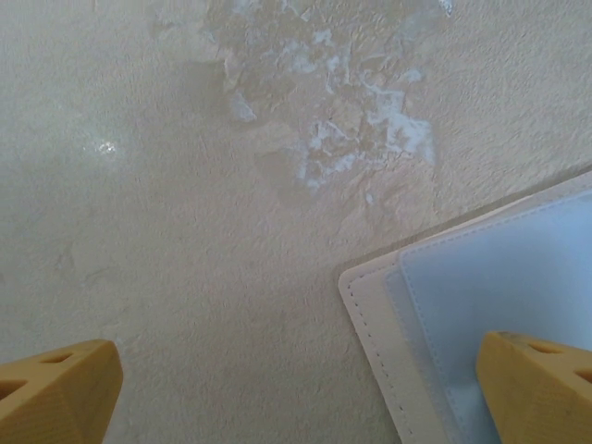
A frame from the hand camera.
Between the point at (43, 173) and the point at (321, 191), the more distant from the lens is the point at (43, 173).
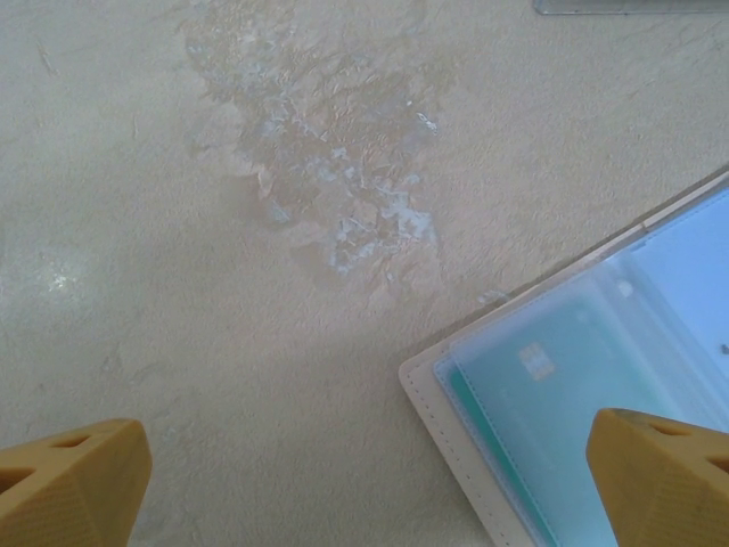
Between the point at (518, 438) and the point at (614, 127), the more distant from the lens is the point at (614, 127).
